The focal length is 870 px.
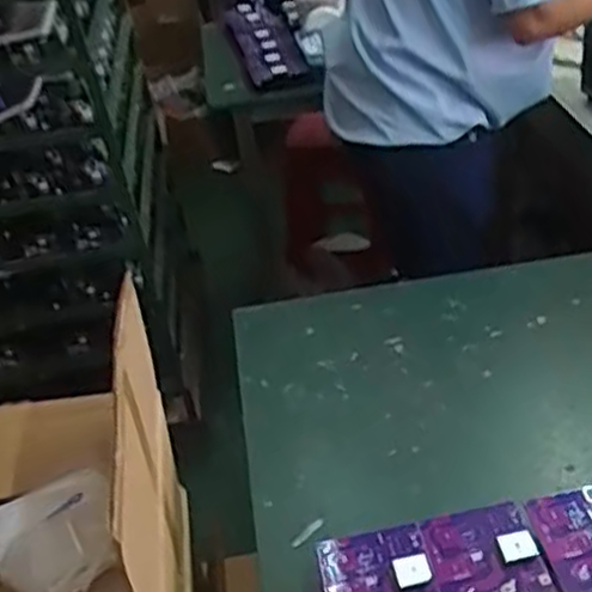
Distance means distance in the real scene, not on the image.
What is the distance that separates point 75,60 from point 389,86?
1.893ft

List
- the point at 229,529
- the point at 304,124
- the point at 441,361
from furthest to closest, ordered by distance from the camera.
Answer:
the point at 304,124, the point at 229,529, the point at 441,361

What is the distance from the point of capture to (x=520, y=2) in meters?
1.296

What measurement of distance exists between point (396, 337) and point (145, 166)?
105.3 centimetres

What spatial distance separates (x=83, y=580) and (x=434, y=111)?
0.986 m

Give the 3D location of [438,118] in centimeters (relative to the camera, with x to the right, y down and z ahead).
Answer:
(24.3, -29.1, 148.4)

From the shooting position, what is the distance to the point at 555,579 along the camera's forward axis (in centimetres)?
71.7

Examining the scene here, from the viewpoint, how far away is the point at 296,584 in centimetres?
78.8

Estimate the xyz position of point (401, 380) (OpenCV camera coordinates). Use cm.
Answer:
(12.8, 10.4, 104.2)

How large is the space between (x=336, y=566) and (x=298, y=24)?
1.763m

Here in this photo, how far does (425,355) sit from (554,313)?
0.190 m

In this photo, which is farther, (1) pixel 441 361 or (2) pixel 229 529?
(2) pixel 229 529

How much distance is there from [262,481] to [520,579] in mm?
312

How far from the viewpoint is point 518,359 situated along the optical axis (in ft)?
3.450

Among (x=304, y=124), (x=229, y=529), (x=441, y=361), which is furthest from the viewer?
(x=304, y=124)

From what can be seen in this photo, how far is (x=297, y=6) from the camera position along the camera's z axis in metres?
2.313

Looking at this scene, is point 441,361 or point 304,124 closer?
point 441,361

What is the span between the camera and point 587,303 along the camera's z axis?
1.146 m

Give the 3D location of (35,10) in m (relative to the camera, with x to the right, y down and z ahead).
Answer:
(-0.470, -0.520, 1.823)

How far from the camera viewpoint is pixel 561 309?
113.1 cm

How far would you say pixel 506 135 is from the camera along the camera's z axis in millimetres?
2673

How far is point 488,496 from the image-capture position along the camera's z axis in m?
0.849
